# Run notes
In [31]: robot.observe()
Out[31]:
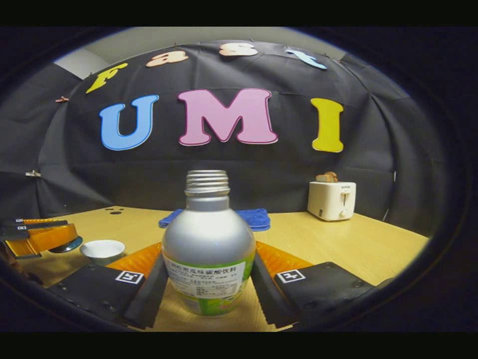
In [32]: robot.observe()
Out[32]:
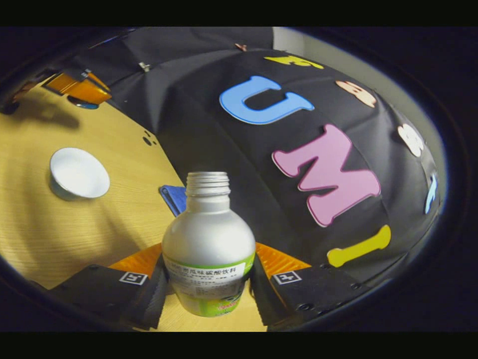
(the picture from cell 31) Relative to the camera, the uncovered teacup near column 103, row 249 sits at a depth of 17.5cm.
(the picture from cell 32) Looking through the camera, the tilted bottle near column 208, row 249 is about 7.8cm away.
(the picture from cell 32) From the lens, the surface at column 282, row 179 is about 51.4cm away.
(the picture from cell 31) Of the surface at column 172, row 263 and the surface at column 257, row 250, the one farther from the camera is the surface at column 257, row 250.
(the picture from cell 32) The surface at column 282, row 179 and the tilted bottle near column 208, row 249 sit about 46.7cm from each other.
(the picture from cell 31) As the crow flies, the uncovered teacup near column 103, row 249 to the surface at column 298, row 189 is 64.6cm.
